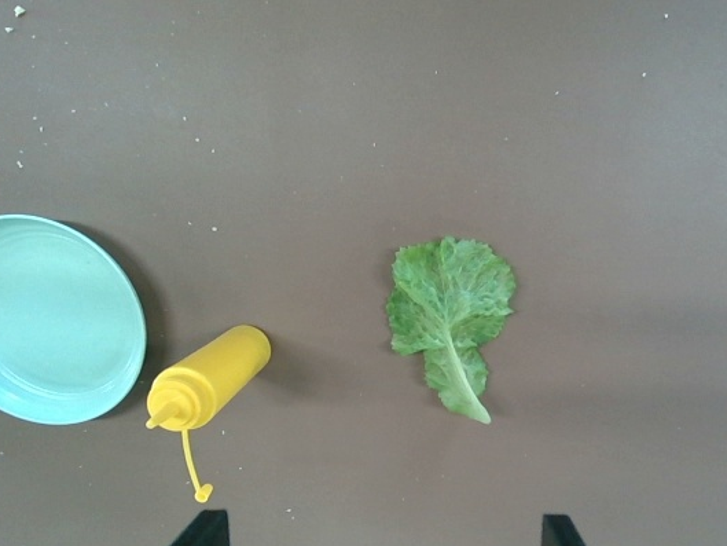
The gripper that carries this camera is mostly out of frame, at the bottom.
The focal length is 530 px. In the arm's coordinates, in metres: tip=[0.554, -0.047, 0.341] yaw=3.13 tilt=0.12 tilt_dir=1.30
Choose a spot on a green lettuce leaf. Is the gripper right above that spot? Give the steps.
Green lettuce leaf: at (447, 308)
Where the gripper would land: (421, 314)
Gap right in the picture ≈ 0.024 m
Gap up in the picture ≈ 0.006 m
Picture right, in the arm's axes = (cos(yaw), sin(yaw)) = (cos(3.13), sin(3.13)) = (-1.000, 0.012)
Picture up, in the arm's axes = (-sin(yaw), cos(yaw)) = (-0.012, -1.000)
Move = gap right × picture right + gap up × picture up = 0.024 × (-1.000, 0.012) + 0.006 × (-0.012, -1.000) = (-0.024, -0.006) m
Goal = tip + move = (0.554, -0.047) + (-0.024, -0.006) = (0.530, -0.053) m
Distance to move = √((-0.024)² + (-0.006)²) = 0.025 m
Lined up (within 0.02 m)? 0.025 ≥ 0.02, so no
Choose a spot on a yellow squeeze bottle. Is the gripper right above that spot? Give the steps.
Yellow squeeze bottle: at (197, 385)
Where the gripper would land: (421, 314)
Gap right in the picture ≈ -0.153 m
Gap up in the picture ≈ -0.024 m
Picture right, in the arm's axes = (cos(yaw), sin(yaw)) = (cos(3.13), sin(3.13)) = (-1.000, 0.012)
Picture up, in the arm's axes = (-sin(yaw), cos(yaw)) = (-0.012, -1.000)
Move = gap right × picture right + gap up × picture up = -0.153 × (-1.000, 0.012) + (-0.024) × (-0.012, -1.000) = (0.153, 0.022) m
Goal = tip + move = (0.554, -0.047) + (0.153, 0.022) = (0.707, -0.025) m
Distance to move = √(0.153² + 0.022²) = 0.155 m
Lined up (within 0.02 m)? 0.155 ≥ 0.02, so no
